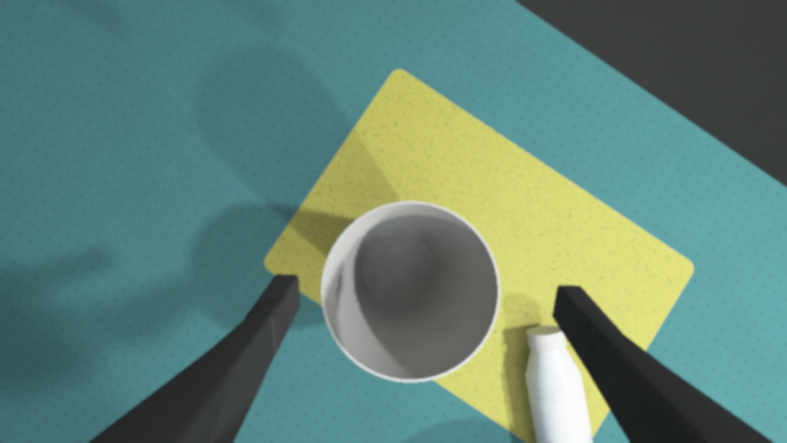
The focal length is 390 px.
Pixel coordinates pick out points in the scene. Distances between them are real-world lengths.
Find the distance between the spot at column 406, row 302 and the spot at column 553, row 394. 14.0 cm.
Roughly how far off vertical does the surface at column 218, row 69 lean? 90°.
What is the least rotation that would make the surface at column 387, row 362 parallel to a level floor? 88°.
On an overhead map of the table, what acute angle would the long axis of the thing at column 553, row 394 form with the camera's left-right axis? 81°.
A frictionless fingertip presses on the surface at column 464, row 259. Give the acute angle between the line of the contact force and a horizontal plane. 5°.
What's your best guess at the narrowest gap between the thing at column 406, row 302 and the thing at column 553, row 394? 8.4 cm.
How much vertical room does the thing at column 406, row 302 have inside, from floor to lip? 14.5 cm.
